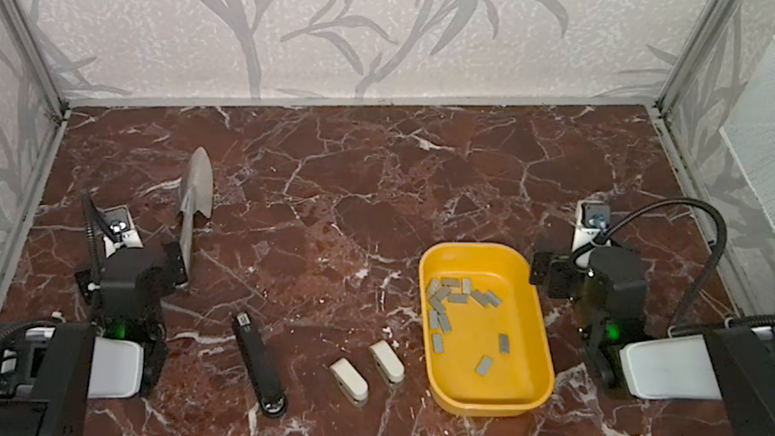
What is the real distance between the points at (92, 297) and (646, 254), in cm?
85.1
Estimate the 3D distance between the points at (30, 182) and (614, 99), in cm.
113.8
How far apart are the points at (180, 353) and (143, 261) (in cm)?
23.6
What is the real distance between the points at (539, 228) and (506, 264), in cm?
14.7
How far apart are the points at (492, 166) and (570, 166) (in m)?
0.14
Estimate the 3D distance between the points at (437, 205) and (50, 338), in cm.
70.7
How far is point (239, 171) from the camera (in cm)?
113.4
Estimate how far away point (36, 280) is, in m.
1.00
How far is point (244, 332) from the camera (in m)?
0.90
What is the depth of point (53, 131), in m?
1.26
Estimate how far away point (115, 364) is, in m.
0.64
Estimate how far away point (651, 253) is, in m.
1.04
